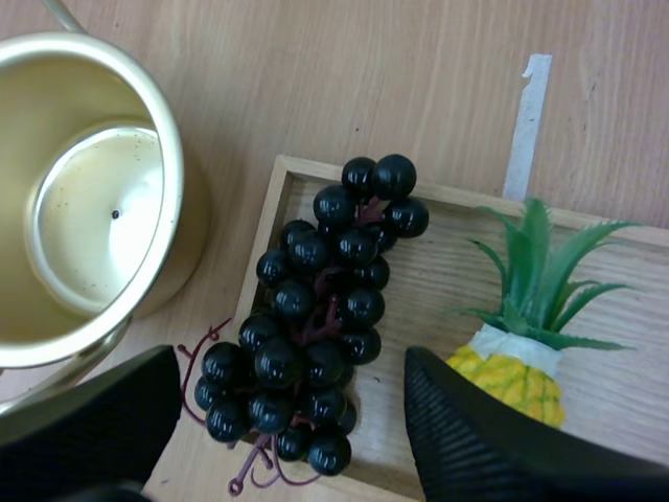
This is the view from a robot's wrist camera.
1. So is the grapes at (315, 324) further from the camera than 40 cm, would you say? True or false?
false
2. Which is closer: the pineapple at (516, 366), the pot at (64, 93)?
the pineapple
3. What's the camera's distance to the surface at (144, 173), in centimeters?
approximately 26 cm
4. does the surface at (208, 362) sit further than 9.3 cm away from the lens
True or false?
true
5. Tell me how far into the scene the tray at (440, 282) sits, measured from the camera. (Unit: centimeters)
approximately 22 cm
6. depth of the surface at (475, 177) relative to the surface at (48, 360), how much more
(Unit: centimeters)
approximately 5 cm
